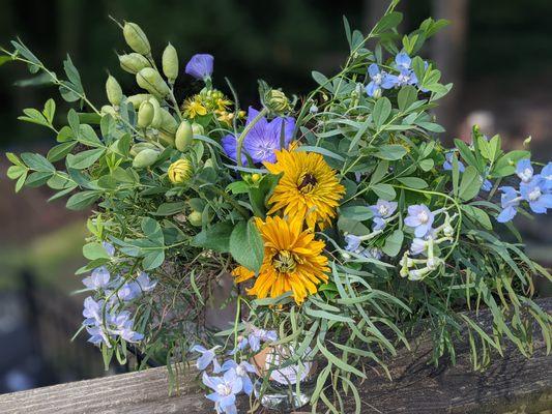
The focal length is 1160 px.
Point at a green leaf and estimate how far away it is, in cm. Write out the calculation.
Pixel: (248, 245)
Endpoints: (241, 222), (253, 270)
Size in pixels = √((253 - 241)² + (270 - 222)²) = 49 px
Physical size ≈ 4.5 cm
Distance = focal length × physical size / size in pixels = 1160 × 4.5 / 49 = 106.5 cm
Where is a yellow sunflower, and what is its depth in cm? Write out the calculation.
Pixel: (287, 261)
Endpoints: (273, 296), (300, 222)
Size in pixels = √((300 - 273)² + (296 - 222)²) = 79 px
Physical size ≈ 7.3 cm
Distance = focal length × physical size / size in pixels = 1160 × 7.3 / 79 = 107.2 cm
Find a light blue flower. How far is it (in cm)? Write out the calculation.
Pixel: (536, 195)
Endpoints: (530, 180), (545, 213)
Size in pixels = √((545 - 530)² + (213 - 180)²) = 36 px
Physical size ≈ 3.3 cm
Distance = focal length × physical size / size in pixels = 1160 × 3.3 / 36 = 106.3 cm
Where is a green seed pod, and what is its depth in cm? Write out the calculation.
Pixel: (170, 63)
Endpoints: (169, 43), (171, 83)
Size in pixels = √((171 - 169)² + (83 - 43)²) = 40 px
Physical size ≈ 3.9 cm
Distance = focal length × physical size / size in pixels = 1160 × 3.9 / 40 = 113.1 cm
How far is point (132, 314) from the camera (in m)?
1.16
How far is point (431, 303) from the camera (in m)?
1.14
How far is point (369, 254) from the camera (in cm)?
108.5
